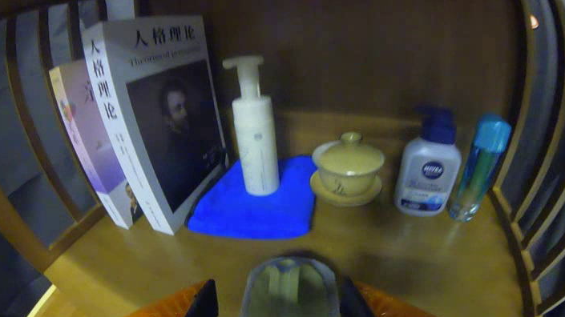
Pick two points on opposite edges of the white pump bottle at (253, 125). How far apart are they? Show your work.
True size: about 4.3 cm
Opposite edges: (234, 129), (274, 122)
Size in the image = sqrt((274 - 234)^2 + (129 - 122)^2) = 41 px
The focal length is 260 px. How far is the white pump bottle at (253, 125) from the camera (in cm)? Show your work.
Distance from the camera = focal length * true size / size in the image = 260 * 4.3 / 41 = 27.3 cm
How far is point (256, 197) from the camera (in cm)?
30.8
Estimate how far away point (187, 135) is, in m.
0.295
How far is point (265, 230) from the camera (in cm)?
26.7
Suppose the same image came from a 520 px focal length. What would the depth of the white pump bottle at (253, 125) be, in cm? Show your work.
Distance from the camera = focal length * true size / size in the image = 520 * 4.3 / 41 = 54.5 cm
